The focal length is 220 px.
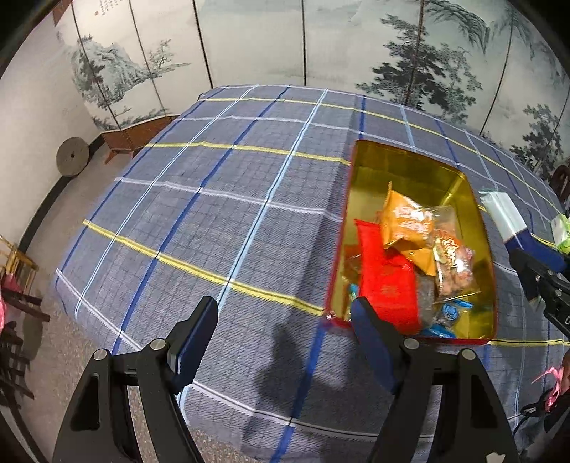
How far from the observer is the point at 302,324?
0.623 feet

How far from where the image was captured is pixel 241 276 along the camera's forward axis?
0.720 ft

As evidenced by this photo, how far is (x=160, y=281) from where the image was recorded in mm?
219

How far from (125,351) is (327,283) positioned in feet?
0.77

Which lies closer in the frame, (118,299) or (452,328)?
(452,328)

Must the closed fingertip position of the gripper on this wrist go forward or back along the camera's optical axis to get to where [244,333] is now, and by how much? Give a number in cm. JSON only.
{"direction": "forward", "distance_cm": 5.8}

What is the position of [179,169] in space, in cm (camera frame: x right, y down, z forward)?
(-17.4, -12.1, 32.2)

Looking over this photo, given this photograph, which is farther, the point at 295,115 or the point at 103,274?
the point at 295,115

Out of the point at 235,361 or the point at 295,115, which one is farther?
the point at 295,115

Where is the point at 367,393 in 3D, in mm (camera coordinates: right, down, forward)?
(74, 134, 151)

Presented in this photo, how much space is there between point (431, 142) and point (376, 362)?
0.46 meters

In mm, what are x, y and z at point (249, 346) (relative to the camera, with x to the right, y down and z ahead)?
(-31, 94, 182)

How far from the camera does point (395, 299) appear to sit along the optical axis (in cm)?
15.4

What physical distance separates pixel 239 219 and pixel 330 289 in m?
0.15

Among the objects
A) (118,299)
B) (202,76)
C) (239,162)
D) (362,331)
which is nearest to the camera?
(362,331)

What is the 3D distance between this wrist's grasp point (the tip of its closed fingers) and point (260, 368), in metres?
0.09

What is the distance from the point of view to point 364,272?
0.17 meters

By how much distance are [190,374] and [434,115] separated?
120.6 cm

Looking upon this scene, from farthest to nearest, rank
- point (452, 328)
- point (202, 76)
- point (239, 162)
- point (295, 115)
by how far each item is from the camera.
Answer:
point (202, 76) → point (295, 115) → point (239, 162) → point (452, 328)

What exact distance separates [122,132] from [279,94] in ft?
5.40

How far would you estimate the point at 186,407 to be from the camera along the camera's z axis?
0.480ft

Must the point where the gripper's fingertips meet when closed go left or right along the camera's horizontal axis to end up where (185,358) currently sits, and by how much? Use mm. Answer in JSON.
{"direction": "left", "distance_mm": 37}

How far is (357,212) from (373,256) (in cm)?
9.3

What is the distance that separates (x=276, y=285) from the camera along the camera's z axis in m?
0.21

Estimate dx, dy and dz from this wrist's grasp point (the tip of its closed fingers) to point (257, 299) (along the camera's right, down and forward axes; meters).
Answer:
(-0.025, 0.021, 0.075)

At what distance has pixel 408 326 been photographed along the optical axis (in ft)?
0.48

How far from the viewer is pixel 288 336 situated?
0.18 meters
